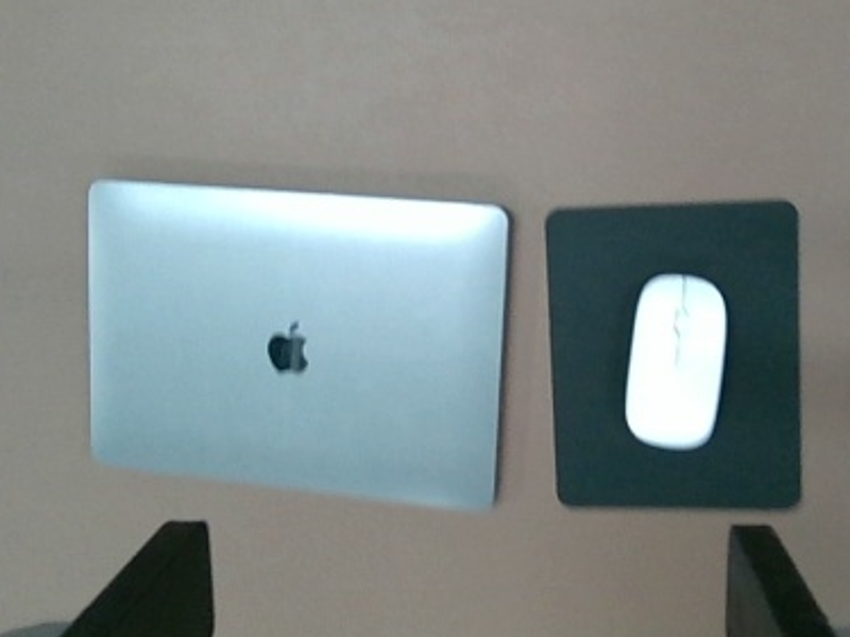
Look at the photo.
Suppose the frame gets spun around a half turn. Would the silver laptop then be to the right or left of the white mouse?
right
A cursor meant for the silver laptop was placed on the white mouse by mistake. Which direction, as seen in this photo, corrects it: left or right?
left
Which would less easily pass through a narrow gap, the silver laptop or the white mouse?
the silver laptop
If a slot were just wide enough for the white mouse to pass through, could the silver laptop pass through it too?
no
